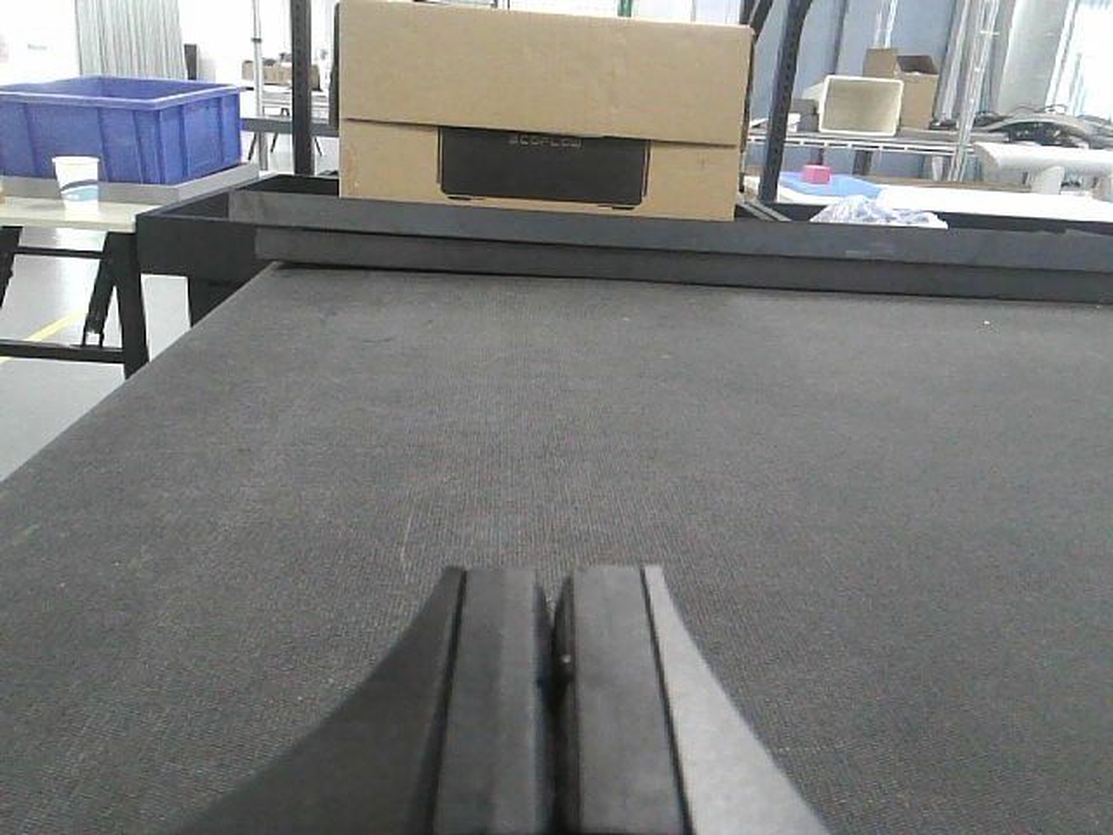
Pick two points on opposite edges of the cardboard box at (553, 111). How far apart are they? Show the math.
Real size: about 45.0 cm
Edges: (339, 97), (745, 125)
Apparent size = sqrt((745 - 339)^2 + (125 - 97)^2) = 407 px
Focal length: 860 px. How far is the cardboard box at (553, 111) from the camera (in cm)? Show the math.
Distance = focal length * real size / apparent size = 860 * 45.0 / 407 = 95.1 cm
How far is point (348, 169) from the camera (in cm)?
96.5
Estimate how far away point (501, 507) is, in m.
0.466
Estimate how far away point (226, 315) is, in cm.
78.7
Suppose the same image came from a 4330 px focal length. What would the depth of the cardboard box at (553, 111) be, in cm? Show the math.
Distance = focal length * real size / apparent size = 4330 * 45.0 / 407 = 478.7 cm
